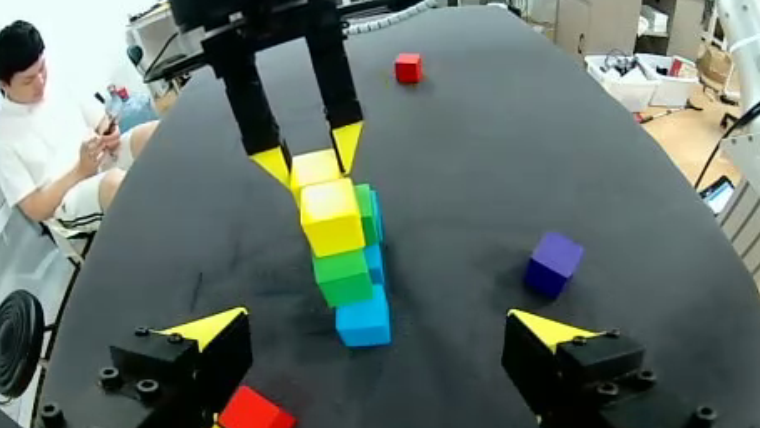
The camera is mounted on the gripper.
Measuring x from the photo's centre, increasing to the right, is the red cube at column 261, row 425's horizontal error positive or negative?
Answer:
Negative
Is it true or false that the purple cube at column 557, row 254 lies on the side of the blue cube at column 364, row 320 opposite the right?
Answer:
False
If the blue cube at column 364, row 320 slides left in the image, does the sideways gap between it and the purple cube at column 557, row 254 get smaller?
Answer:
No
